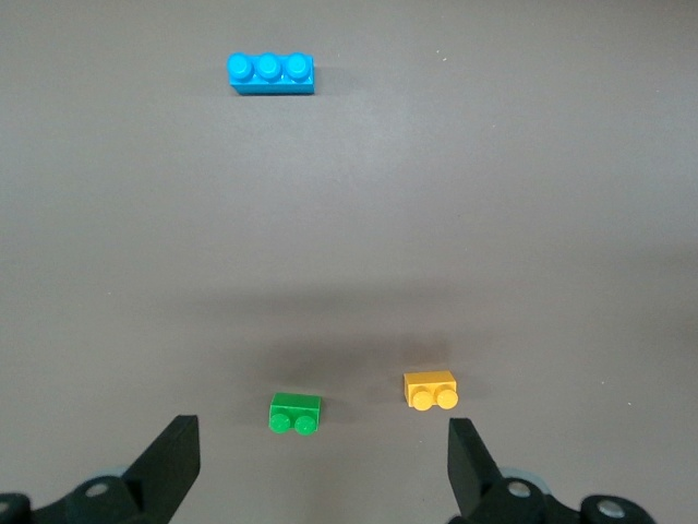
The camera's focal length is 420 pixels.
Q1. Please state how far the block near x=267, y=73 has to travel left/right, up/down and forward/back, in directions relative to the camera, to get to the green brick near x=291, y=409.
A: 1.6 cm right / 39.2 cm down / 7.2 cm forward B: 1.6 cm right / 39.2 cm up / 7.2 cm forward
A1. A

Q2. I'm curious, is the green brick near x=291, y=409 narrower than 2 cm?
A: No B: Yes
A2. A

